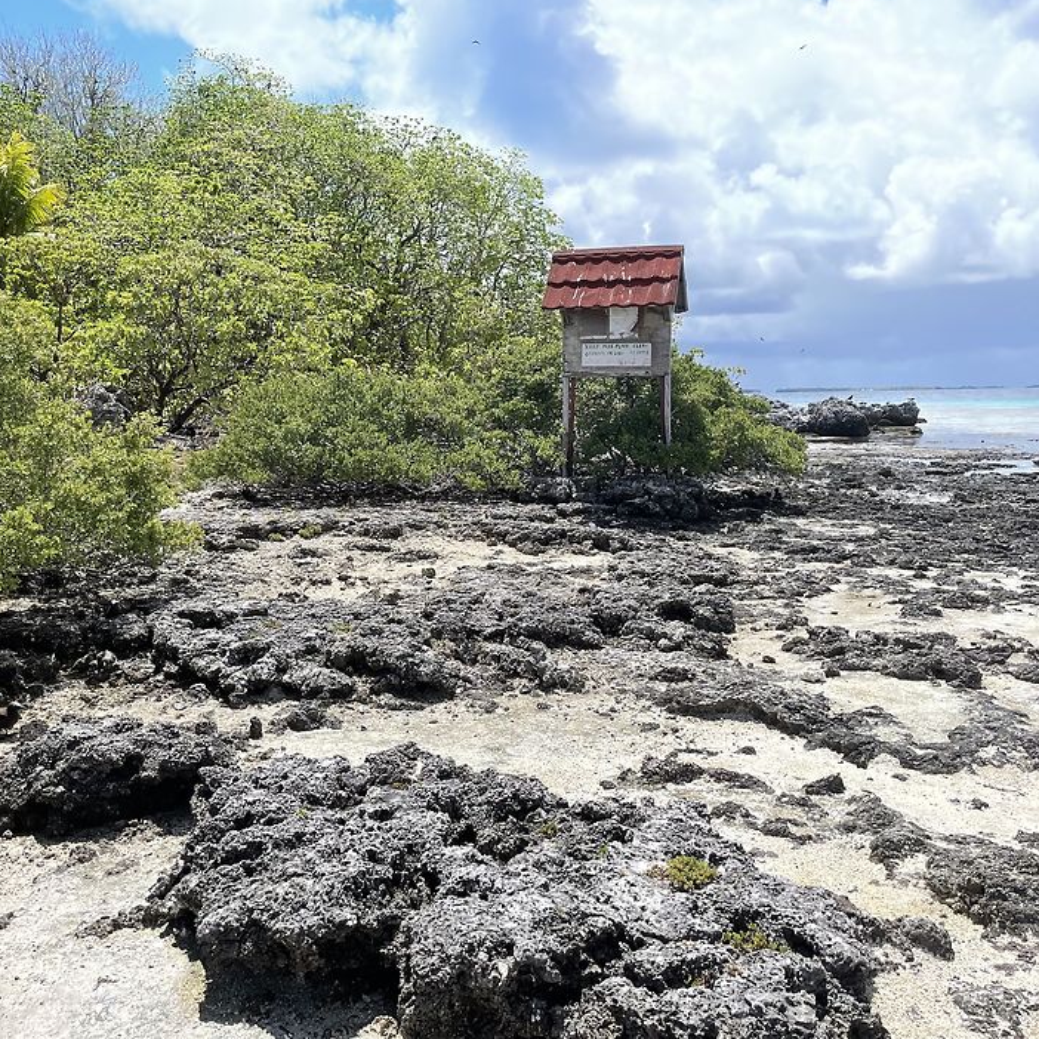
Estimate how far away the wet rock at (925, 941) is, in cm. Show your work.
Endpoints: (887, 927), (953, 944)
Real size ≈ 30.1 cm
Apparent size = √((953 - 887)² + (944 - 927)²) = 68 px
Focal length ≈ 1060 px
Depth = focal length · real size / apparent size = 1060 · 30.1 / 68 = 469.2 cm
